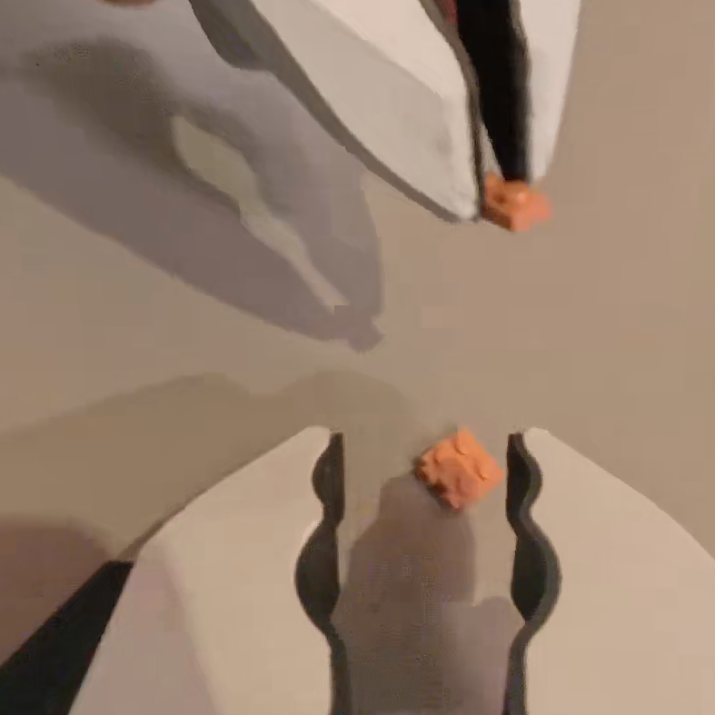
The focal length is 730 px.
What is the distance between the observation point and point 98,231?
0.187 meters

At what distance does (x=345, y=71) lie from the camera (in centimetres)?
11.0

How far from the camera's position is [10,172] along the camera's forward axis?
189 mm

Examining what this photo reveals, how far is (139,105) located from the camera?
8.12 inches

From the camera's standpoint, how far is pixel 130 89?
8.19 inches

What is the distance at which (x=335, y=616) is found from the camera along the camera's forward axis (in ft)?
0.496

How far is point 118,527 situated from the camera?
0.502 feet
